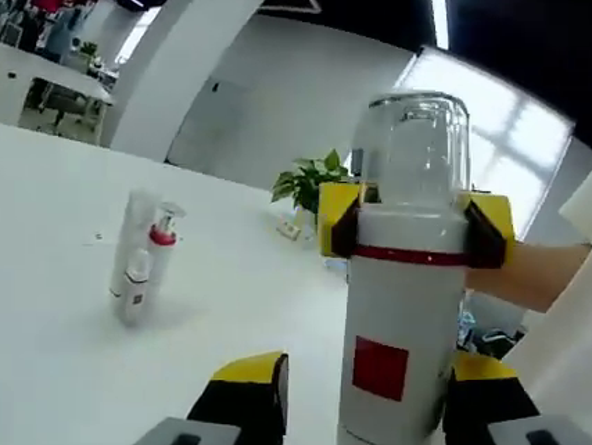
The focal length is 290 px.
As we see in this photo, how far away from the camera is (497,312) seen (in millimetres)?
1901

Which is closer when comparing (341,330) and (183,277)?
(183,277)

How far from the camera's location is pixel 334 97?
9.019 ft

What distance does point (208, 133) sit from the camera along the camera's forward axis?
3373mm

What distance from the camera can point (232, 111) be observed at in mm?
3251

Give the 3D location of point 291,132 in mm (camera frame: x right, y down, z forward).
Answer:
(-65, -916, 2917)

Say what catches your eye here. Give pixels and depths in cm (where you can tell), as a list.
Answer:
- white table (28,327)
- white bottle (399,341): 6.7 cm

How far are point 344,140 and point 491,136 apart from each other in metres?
1.39

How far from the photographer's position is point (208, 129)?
337.9 cm

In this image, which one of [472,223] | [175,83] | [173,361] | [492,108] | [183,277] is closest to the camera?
[472,223]

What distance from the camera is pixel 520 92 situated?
6.492 ft

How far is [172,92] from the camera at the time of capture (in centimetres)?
243.6

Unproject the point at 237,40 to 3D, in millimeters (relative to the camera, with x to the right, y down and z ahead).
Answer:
(-911, -2398, 3364)

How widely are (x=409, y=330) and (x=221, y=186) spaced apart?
52.34 inches

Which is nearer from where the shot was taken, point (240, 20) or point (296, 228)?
point (296, 228)

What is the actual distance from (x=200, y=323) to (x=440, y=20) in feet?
7.98

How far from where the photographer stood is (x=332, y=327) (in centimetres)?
64.5

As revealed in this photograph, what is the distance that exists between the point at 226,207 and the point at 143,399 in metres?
0.88
